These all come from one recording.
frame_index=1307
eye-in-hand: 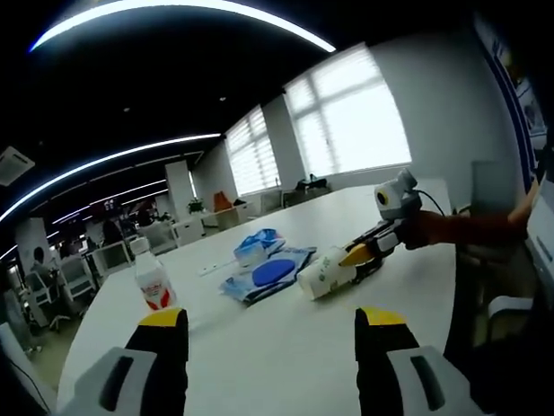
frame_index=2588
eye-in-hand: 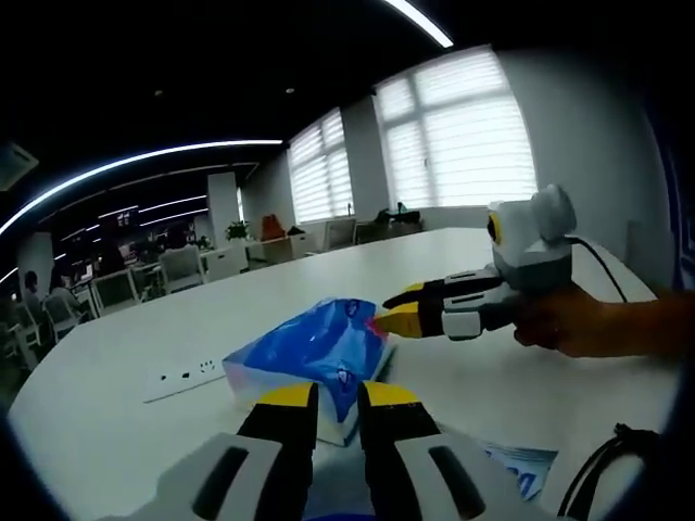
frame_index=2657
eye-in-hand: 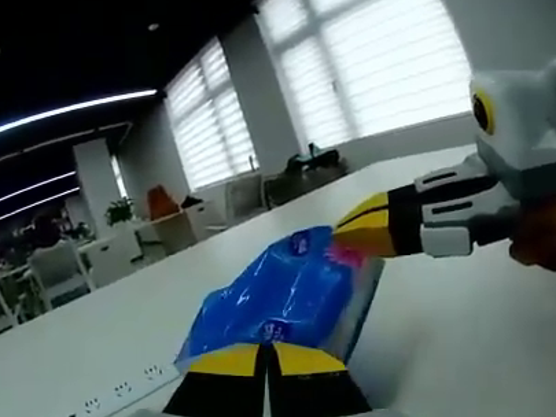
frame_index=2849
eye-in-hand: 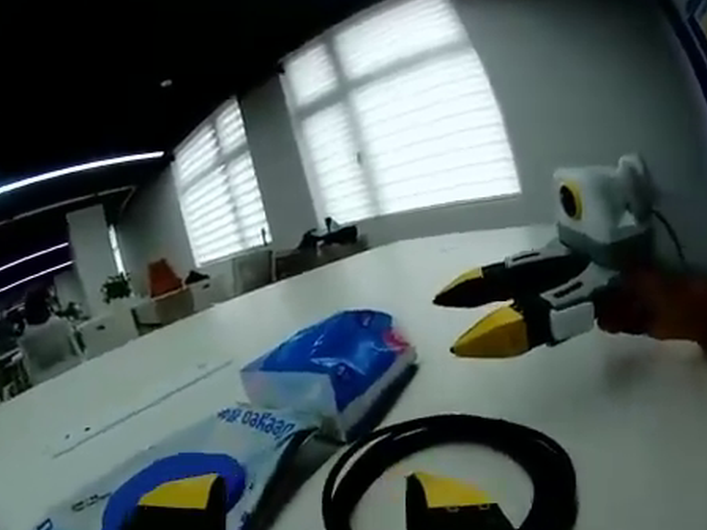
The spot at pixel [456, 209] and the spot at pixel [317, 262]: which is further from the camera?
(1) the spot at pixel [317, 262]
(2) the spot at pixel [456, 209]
(1) the spot at pixel [317, 262]
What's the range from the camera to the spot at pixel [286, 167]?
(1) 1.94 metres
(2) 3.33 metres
(2) 3.33 metres
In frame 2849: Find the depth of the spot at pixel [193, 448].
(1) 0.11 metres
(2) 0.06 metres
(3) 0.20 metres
(3) 0.20 metres
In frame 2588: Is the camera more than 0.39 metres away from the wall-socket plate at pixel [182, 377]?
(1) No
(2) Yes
(1) No
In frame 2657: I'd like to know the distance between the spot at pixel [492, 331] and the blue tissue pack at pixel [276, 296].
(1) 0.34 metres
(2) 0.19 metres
(2) 0.19 metres
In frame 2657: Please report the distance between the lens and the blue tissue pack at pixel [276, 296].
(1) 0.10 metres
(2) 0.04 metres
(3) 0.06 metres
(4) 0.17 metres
(4) 0.17 metres
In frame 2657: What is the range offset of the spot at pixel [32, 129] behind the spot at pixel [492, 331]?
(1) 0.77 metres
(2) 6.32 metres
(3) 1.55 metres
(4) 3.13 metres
(4) 3.13 metres
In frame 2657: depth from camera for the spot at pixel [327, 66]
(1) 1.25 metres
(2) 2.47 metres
(2) 2.47 metres
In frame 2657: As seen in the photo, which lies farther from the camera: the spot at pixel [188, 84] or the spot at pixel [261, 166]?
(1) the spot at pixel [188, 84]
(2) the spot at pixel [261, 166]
(1) the spot at pixel [188, 84]
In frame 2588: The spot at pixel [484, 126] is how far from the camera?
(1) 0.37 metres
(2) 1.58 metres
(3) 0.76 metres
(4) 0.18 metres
(2) 1.58 metres
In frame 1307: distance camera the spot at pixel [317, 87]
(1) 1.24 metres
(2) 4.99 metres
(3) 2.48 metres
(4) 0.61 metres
(3) 2.48 metres
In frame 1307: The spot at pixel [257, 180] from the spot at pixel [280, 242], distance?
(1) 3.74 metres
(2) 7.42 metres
(1) 3.74 metres
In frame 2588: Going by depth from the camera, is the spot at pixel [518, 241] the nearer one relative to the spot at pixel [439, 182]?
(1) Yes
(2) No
(1) Yes
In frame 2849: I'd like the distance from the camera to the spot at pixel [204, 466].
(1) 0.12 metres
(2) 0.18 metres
(2) 0.18 metres
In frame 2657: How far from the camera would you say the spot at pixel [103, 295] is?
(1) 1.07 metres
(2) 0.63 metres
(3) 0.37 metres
(2) 0.63 metres
